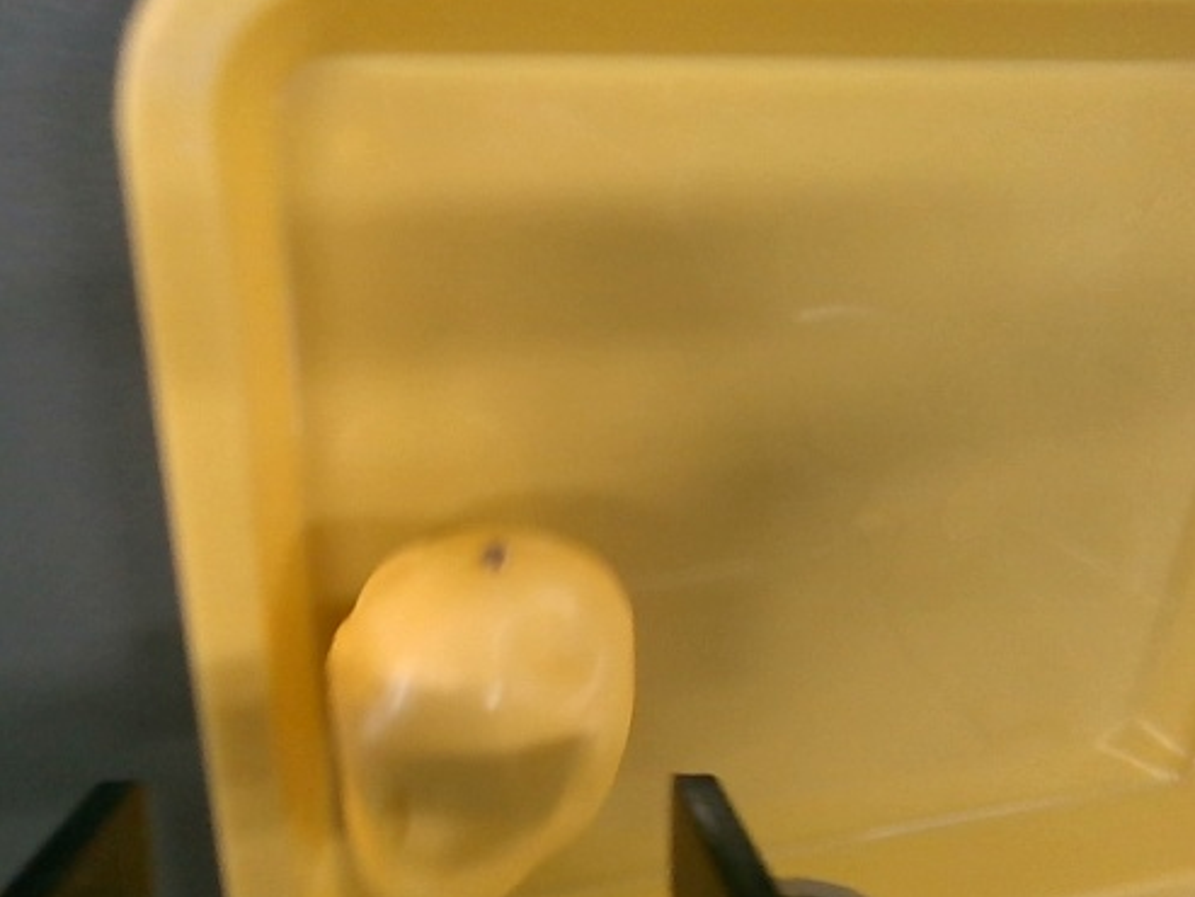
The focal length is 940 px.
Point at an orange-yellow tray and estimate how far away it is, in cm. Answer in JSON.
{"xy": [852, 333], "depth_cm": 21.7}
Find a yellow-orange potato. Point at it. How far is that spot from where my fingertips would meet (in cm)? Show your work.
Where the fingertips would meet: pixel (411, 843), depth ≈ 16.4 cm
Yellow-orange potato: pixel (476, 709), depth ≈ 19.7 cm
Ahead = object depth - fingertip depth = 19.7 - 16.4 = 3.3 cm
Right of the fingertips ≈ 1.2 cm
Down from the fingertips ≈ -1.6 cm
Straight-line distance = √(ahead² + right² + down²) = √(3.3² + 1.2² + (-1.6)²) = 3.9 cm
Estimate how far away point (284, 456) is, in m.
0.191
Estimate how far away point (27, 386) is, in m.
0.185
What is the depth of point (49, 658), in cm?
20.7
